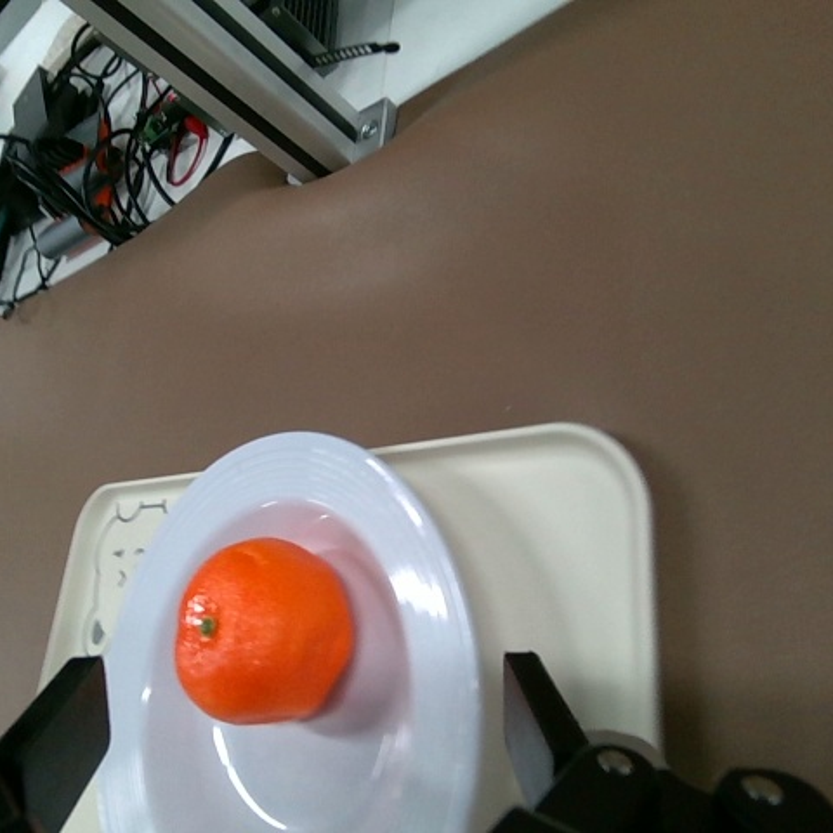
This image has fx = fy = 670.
How far forward of the tool tip is the orange at x=264, y=642, along the tool axis, in inches? Answer in JSON.
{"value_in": 3.3}
How far forward of the tool tip is the tray at x=542, y=511, along the tool axis, in inches? Answer in JSON.
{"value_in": 3.4}
How far forward of the tool tip is the plate at x=387, y=759, along the tool axis, in inches? Answer in JSON.
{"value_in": 3.5}
quick check: the orange at x=264, y=642 left or right of the tool tip
Answer in JSON.
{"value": "left"}
Which way is the plate at x=387, y=759 from the gripper, left or right? Answer in JSON.
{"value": "right"}
How much should the hand move up or down, in its own frame, to line up with the plate at x=387, y=759, in inches? Answer in JSON. Positive means up.
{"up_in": -3.3}
